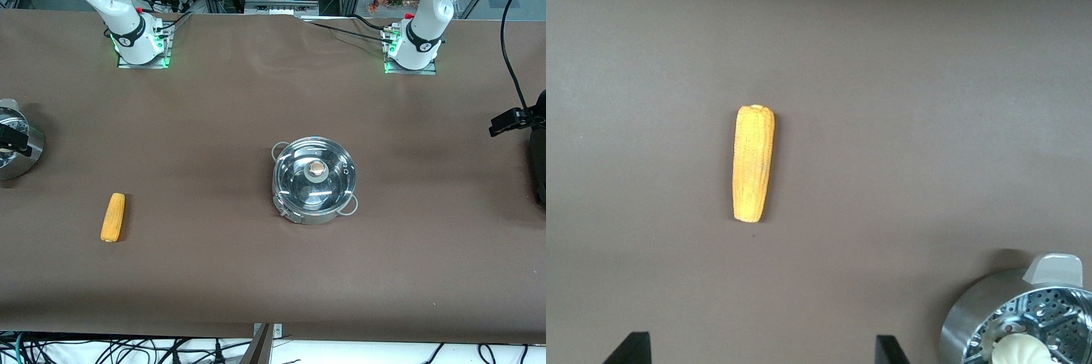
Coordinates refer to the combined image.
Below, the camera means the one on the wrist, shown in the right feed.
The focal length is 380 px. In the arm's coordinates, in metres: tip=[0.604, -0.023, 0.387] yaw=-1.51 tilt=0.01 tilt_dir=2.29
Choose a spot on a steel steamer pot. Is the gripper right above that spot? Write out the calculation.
Steel steamer pot: pixel (967, 336)
Going straight down, the gripper lands at: (783, 213)
Offset right in the image ~ 0.244 m
Offset up in the image ~ -0.162 m
Image right, in the arm's axes = (cos(yaw), sin(yaw)) = (cos(-1.51), sin(-1.51)) = (0.061, -0.998)
Image up, in the arm's axes = (-sin(yaw), cos(yaw)) = (0.998, 0.061)
Move = offset right * image right + offset up * image up = 0.244 * (0.061, -0.998) + (-0.162) * (0.998, 0.061) = (-0.147, -0.253) m
Goal = tip + move = (0.604, -0.023) + (-0.147, -0.253) = (0.457, -0.276) m
Distance to move = sqrt((-0.147)**2 + (-0.253)**2) = 0.293 m
Lined up (within 0.02 m)? 0.293 >= 0.02, so no
